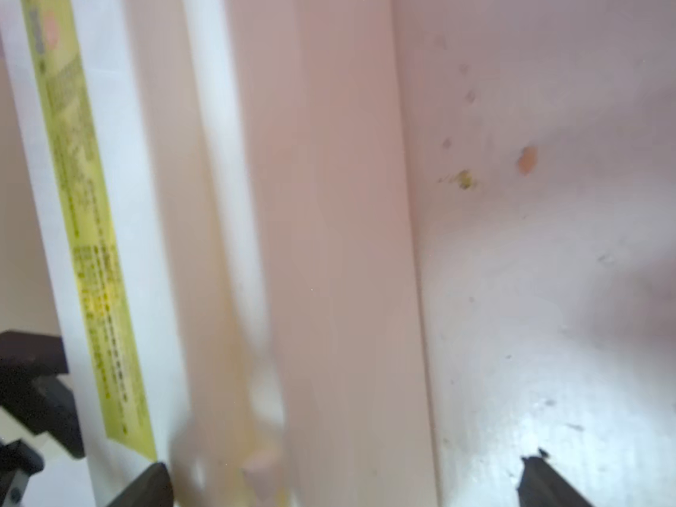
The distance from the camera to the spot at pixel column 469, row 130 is 5 in.
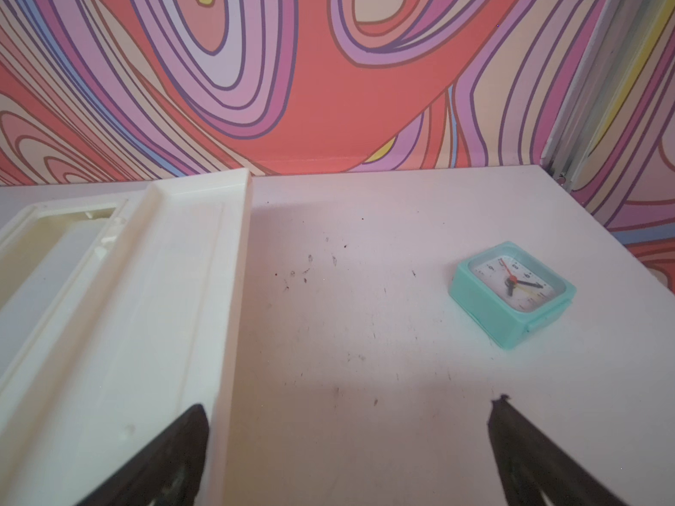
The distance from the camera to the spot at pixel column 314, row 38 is 14 in.
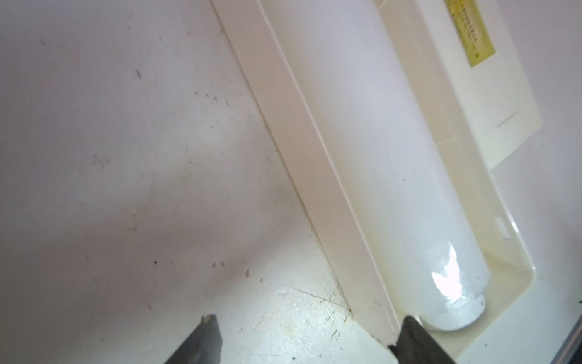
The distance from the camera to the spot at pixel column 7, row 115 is 5 in.
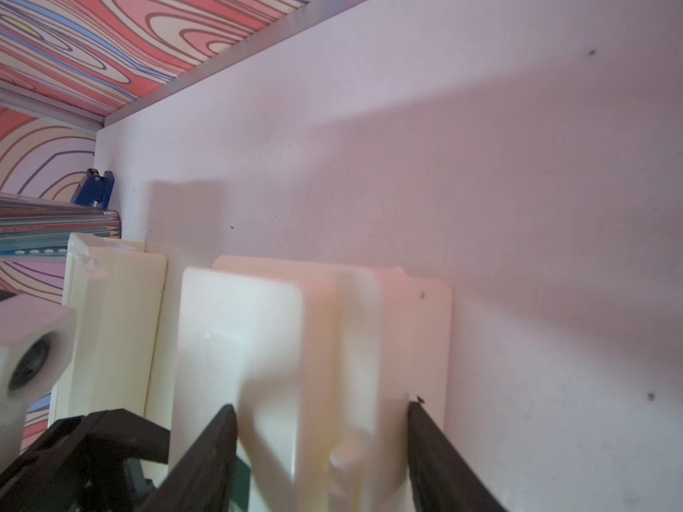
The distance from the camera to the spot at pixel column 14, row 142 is 21 in.
